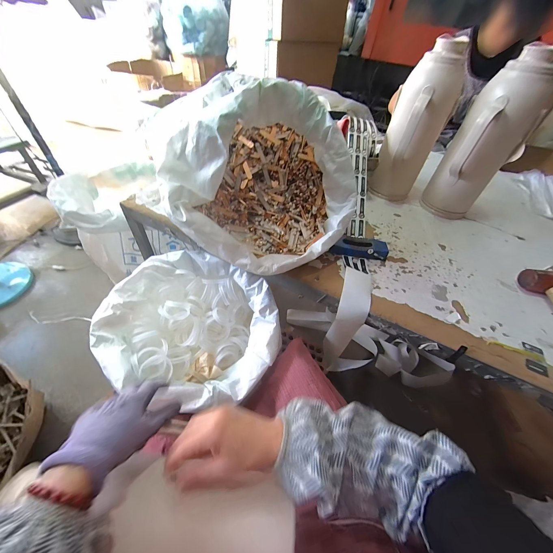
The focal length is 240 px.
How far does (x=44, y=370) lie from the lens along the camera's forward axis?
1.045m

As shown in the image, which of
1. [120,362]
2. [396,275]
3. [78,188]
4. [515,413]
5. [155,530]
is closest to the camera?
[155,530]

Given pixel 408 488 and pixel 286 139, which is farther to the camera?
pixel 286 139

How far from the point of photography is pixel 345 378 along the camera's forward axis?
3.093 feet

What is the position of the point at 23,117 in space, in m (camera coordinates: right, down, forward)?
(-1.271, -0.796, 1.196)

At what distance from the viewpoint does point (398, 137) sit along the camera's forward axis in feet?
2.073

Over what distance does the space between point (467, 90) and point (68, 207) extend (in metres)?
1.727

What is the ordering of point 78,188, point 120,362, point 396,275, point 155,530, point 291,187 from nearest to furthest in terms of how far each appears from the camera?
1. point 155,530
2. point 120,362
3. point 396,275
4. point 291,187
5. point 78,188

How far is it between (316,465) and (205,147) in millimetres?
484

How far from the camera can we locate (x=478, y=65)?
1.132 meters

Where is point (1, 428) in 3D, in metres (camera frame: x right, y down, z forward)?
(-0.747, 0.414, 0.648)

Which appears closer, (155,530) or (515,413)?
(155,530)

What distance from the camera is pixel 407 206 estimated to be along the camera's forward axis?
75.6cm

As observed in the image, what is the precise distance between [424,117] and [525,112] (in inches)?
7.94

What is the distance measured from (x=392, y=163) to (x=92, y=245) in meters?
0.966

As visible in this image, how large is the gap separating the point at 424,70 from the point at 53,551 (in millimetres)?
952

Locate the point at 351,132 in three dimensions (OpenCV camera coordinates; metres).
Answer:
(0.201, -0.388, 0.644)

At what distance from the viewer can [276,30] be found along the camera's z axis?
6.583 feet

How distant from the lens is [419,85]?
57.4 cm

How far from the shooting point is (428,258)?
57.9 centimetres

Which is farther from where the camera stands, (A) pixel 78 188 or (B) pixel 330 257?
(A) pixel 78 188

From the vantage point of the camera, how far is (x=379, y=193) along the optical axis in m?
0.783

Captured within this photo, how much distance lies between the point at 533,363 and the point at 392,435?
33.8cm
